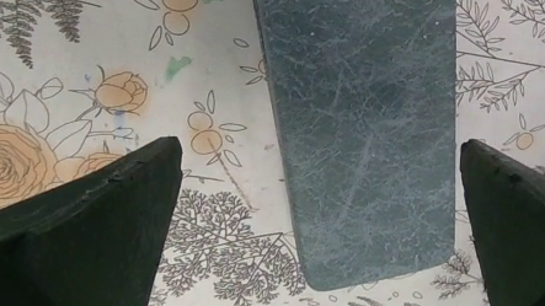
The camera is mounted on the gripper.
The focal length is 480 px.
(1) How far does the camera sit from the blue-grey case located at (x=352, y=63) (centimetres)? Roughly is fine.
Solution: 16
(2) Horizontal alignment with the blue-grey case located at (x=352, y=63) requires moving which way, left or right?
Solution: right
